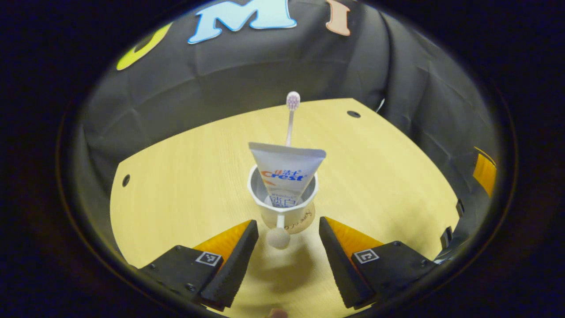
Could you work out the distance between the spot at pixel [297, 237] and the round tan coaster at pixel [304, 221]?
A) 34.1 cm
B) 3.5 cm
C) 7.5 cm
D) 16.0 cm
B
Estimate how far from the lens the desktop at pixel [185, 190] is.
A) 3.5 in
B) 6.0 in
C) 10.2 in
C
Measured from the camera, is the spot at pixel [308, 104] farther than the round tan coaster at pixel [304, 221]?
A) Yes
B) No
A
